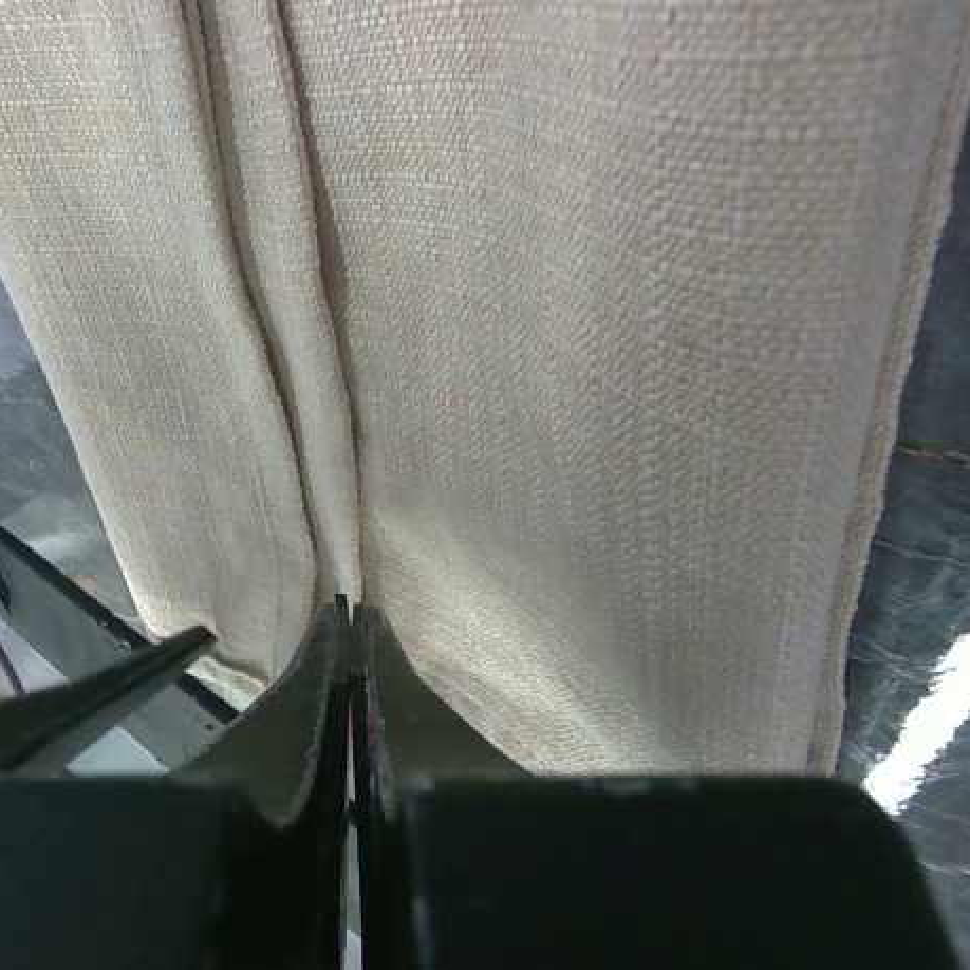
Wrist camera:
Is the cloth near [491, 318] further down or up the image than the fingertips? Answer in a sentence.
The cloth near [491, 318] is further up in the image.
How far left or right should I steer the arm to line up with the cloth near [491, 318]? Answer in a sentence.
Taken left-right from the claw, the cloth near [491, 318] is located 18 millimeters right.
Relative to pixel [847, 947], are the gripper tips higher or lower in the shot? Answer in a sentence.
In the shot, the gripper tips appear higher than pixel [847, 947].
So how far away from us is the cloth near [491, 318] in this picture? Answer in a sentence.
The camera's distance to the cloth near [491, 318] comes out to 107 millimeters.
